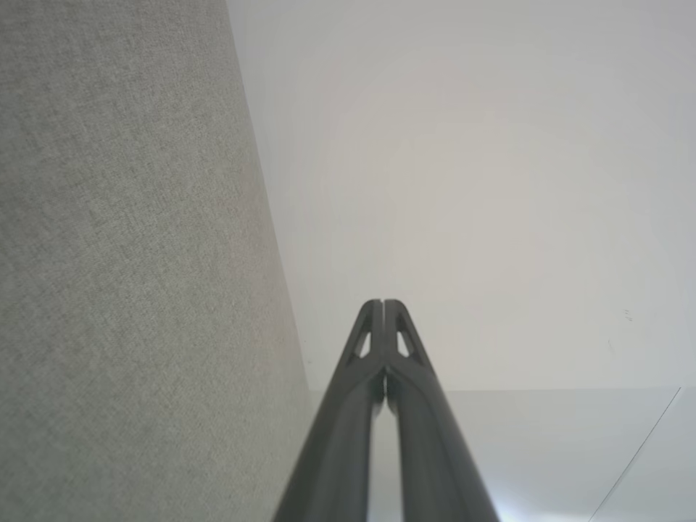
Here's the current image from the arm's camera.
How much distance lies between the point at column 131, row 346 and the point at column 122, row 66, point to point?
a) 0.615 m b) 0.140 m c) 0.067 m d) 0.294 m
b
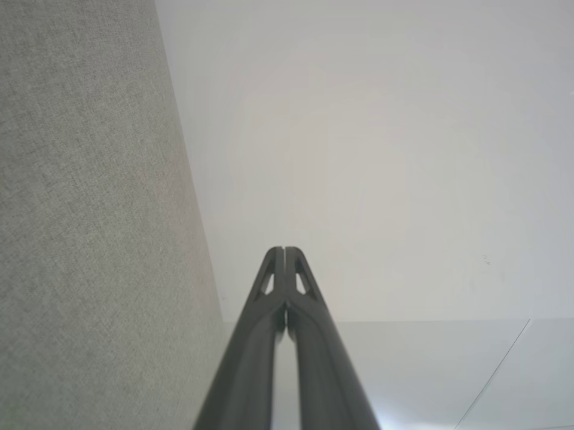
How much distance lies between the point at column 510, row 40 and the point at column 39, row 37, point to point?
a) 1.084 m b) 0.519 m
b
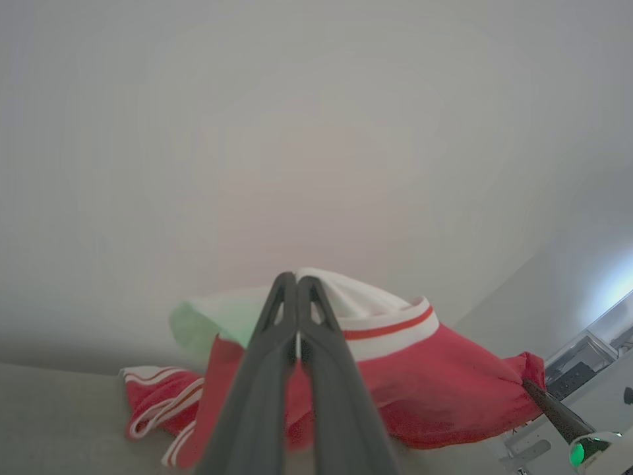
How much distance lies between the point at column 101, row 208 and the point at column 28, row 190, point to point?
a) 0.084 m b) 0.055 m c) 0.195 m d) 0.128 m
b
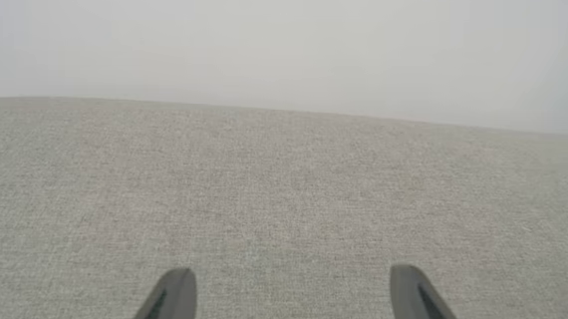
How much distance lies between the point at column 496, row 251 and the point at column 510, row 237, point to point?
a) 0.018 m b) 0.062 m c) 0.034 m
a
